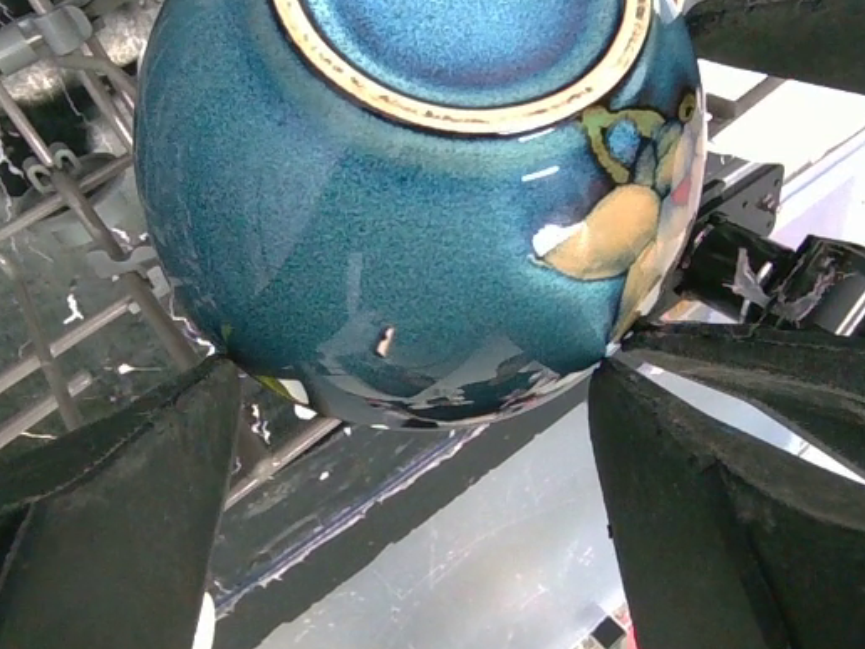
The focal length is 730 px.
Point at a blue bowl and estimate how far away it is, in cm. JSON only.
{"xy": [418, 150], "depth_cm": 10.3}
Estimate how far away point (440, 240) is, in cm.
10.6
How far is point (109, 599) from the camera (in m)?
0.086
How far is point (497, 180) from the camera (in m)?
0.105
